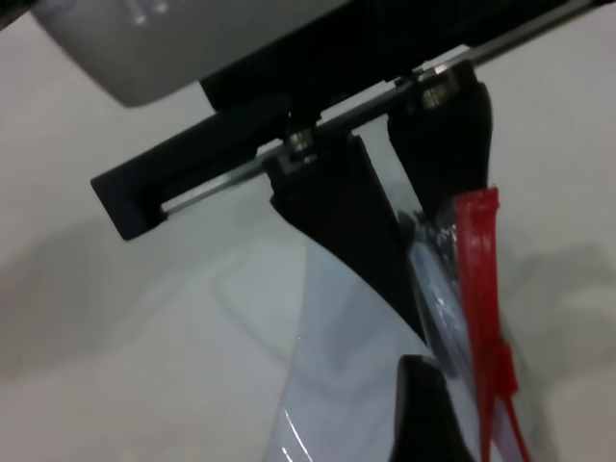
* **foreground pick, the point at (64, 293) vs the point at (260, 295):** The point at (260, 295).
* **viewer distance to the point at (530, 181):** 360 mm.
* **camera proximity the point at (162, 295) vs the point at (577, 152):** The point at (577, 152).
* **the point at (222, 324) camera range:** 387 mm.
* **the point at (34, 356) depth from viewpoint:** 432 mm.
* **real distance the point at (162, 295) to the point at (577, 152):** 288 mm.
